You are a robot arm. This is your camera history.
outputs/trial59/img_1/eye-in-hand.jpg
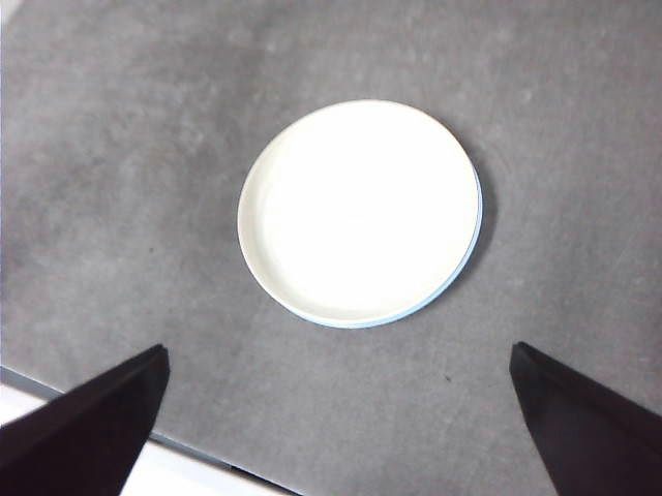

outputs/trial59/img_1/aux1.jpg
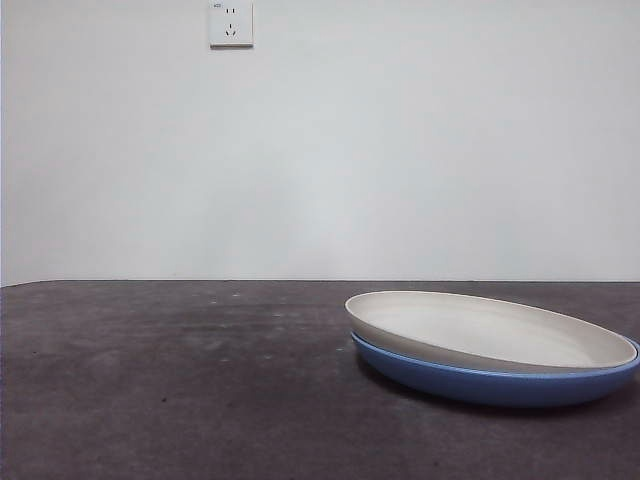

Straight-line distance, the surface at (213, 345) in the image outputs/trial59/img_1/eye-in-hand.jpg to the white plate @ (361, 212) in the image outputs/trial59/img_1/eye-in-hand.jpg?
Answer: 175 mm
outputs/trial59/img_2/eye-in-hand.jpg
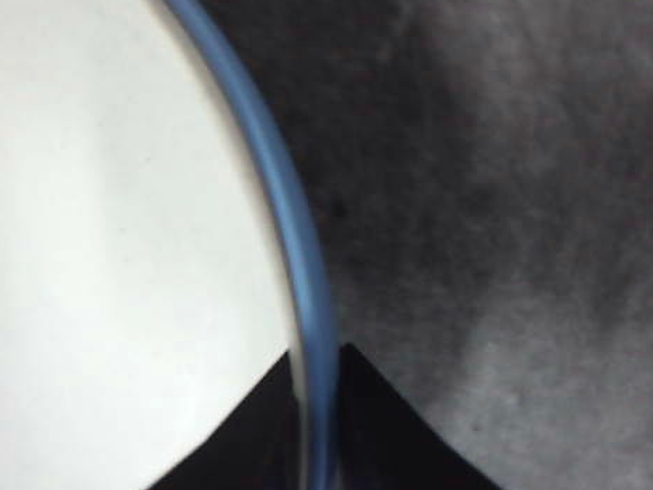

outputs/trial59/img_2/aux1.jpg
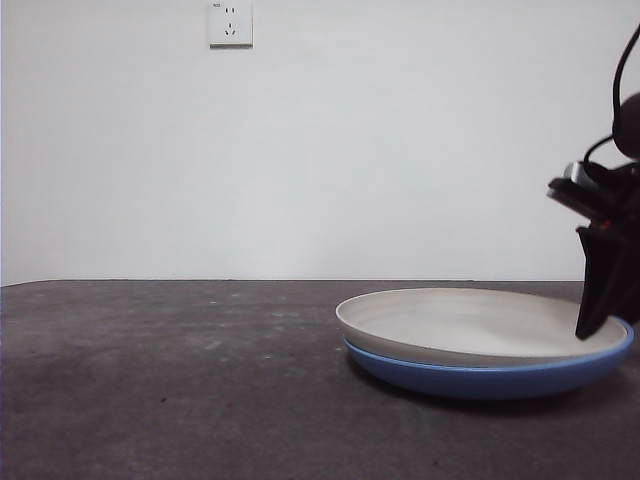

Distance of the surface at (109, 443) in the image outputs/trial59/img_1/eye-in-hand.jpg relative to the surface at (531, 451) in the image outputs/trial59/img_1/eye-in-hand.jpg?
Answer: 292 mm
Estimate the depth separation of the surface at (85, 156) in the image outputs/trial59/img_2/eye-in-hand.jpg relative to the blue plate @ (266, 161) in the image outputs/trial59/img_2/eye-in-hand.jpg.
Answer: 54 mm
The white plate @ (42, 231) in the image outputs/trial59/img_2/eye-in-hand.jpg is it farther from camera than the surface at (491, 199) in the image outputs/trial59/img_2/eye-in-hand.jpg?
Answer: Yes
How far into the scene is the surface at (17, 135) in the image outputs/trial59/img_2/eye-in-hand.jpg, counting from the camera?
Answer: 179 mm
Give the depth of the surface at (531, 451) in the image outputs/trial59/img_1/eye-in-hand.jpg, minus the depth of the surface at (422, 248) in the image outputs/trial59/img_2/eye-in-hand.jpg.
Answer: 177 mm
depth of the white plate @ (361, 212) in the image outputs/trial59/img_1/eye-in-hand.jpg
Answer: 416 mm
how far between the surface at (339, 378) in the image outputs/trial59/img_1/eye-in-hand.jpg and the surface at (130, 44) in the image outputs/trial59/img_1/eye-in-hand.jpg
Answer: 521 mm
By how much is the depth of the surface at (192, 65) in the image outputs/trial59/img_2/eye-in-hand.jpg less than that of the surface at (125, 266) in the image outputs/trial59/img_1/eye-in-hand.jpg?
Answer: 347 mm
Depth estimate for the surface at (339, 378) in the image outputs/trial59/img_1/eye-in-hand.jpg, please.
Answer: 367 mm
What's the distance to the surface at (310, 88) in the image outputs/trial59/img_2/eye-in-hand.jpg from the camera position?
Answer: 137 mm
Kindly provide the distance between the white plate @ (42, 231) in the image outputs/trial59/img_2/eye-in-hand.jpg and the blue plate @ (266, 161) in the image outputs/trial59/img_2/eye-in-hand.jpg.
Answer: 100 mm
